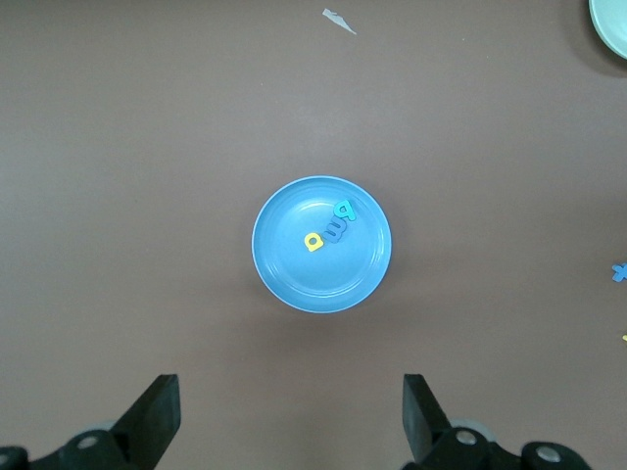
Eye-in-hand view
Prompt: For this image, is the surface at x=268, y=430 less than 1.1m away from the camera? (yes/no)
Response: yes

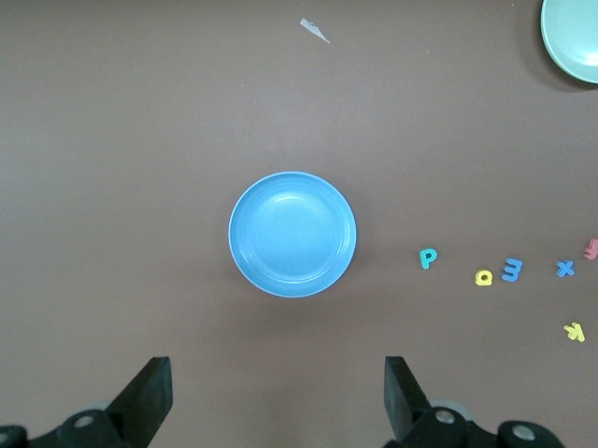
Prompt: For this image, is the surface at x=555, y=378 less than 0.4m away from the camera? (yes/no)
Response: no

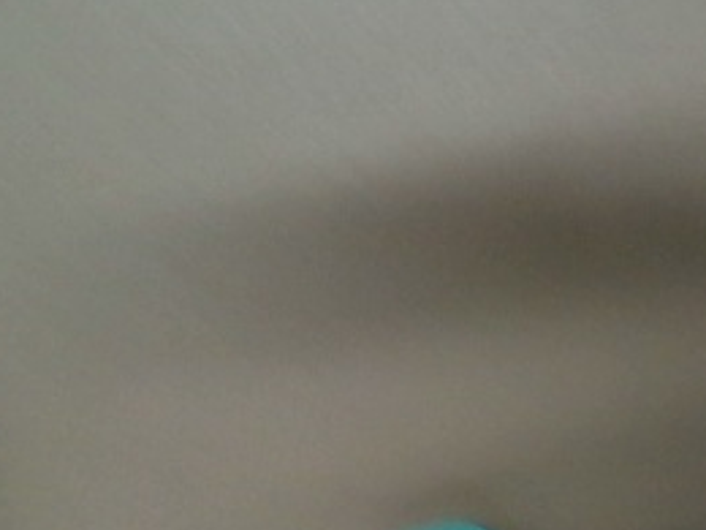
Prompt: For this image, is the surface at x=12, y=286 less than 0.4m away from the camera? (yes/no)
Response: yes

